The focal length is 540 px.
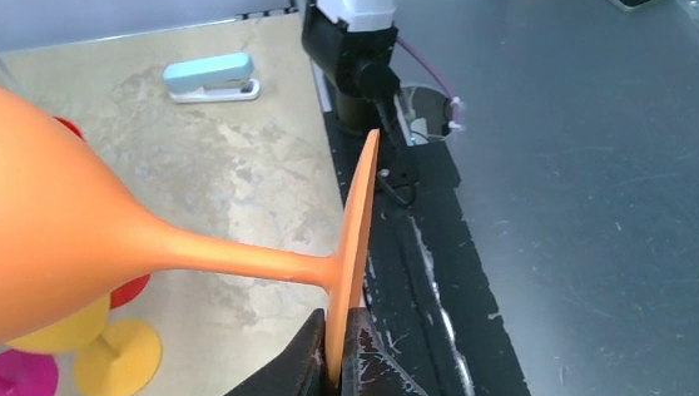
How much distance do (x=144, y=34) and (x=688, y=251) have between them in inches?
27.65

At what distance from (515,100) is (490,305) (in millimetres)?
269

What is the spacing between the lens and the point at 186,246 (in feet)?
0.450

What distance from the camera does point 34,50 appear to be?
0.735 m

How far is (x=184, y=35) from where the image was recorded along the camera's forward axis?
2.428 ft

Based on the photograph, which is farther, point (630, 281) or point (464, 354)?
point (630, 281)

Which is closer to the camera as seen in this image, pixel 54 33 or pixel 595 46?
pixel 595 46

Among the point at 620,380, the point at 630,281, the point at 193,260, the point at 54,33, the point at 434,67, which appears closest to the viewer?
the point at 193,260

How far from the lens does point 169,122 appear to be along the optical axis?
64.2 cm

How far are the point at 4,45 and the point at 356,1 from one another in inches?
23.24

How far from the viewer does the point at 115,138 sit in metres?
0.628

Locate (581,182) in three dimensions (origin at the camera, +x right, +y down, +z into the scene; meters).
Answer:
(0.243, -0.016, 0.552)

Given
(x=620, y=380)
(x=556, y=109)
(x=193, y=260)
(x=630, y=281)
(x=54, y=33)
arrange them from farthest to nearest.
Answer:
(x=54, y=33) > (x=556, y=109) > (x=630, y=281) > (x=620, y=380) > (x=193, y=260)

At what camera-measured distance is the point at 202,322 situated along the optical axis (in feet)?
1.584

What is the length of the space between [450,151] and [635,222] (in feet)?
0.657

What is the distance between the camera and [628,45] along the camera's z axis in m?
0.680

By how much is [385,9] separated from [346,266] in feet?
1.264

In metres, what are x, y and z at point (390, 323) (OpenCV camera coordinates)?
(0.037, 0.112, 0.470)

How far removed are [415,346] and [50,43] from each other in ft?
2.234

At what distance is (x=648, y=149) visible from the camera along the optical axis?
574mm

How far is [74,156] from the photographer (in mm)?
136

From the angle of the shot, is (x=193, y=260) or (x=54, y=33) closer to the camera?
(x=193, y=260)

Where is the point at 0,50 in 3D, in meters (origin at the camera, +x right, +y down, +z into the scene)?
(-0.491, -0.206, 0.788)
